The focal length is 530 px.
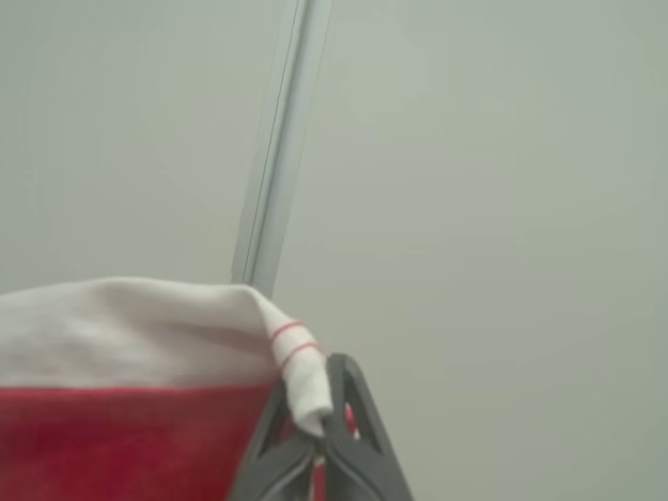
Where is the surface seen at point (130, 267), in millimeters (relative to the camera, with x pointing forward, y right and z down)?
(721, -282, 24)

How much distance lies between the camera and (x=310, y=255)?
70.4 centimetres

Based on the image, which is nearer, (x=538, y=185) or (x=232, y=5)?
(x=538, y=185)

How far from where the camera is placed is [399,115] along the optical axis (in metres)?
0.718

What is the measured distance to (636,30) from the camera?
27.59 inches

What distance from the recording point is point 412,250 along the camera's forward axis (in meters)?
0.691

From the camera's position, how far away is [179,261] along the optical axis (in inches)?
28.83

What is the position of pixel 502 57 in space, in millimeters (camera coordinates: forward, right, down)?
(714, 212, -242)

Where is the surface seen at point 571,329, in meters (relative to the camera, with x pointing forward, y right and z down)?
(0.658, 0.293, 0.099)

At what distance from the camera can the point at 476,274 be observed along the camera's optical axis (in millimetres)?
679

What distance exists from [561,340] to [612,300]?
78 mm

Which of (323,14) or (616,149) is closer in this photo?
(616,149)

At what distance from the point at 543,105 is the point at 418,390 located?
392 mm

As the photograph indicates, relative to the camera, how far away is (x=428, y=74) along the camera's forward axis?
722 mm

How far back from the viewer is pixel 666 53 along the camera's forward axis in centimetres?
69.2

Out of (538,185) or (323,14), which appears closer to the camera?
(538,185)

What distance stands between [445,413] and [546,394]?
127 millimetres

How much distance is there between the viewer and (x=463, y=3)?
0.730 meters

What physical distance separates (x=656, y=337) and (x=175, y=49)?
2.419 feet

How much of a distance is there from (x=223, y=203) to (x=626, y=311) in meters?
0.536

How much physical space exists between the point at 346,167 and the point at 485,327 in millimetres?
274
